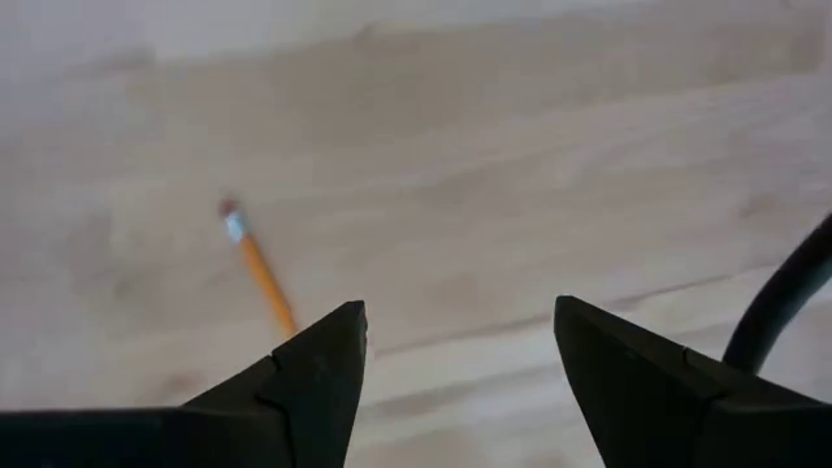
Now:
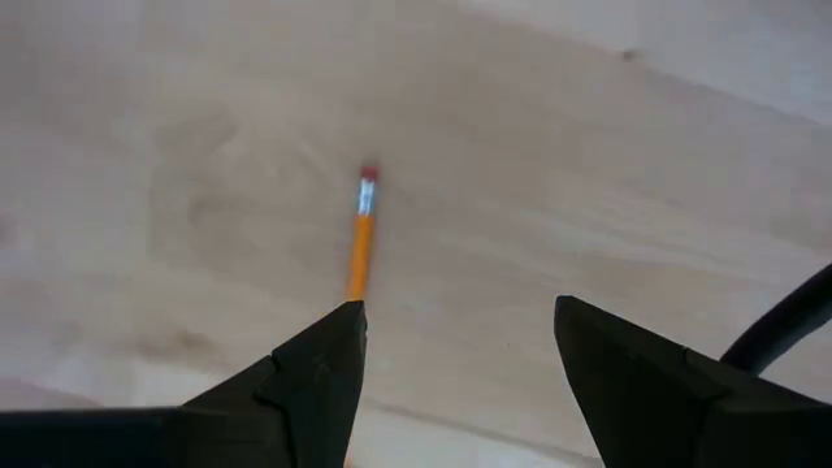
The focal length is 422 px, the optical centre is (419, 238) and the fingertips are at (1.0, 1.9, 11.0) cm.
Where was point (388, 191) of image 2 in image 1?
[250, 214]
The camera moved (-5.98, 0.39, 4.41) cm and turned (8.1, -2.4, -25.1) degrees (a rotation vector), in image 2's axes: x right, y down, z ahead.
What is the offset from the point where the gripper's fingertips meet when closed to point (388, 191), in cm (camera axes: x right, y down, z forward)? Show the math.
Same point in image 1: (250, 214)
Lens distortion: small
Corrected for the turn = (250, 214) rotated by (-8.1, 2.4, 25.1) degrees = (284, 208)
Disparity in x = 284 - 388 = -104 px
Pixels from centre = 284 - 419 = -135 px
Depth = (focal length * move right - pixels from centre * move ahead) / disparity = (422 * (-5.98) - (-135) * 4.41) / (-104) = (-2523.56 - (-595.35)) / (-104) = -1928.21 / (-104) = 18.5 cm
Right of the camera = (x - centre x) * depth / focal length = (388 - 419) * 18.5 / 422 = -1.4 cm
Down from the camera = (y - centre y) * depth / focal length = (191 - 238) * 18.5 / 422 = -2.1 cm
Offset = (right, down, depth) - fingertips = (-1.4, -2.1, 18.5) - (1.0, 1.9, 11.0) = (-2.4, -4.0, 7.5) cm
If I closed now, would that point be between the fingertips? no
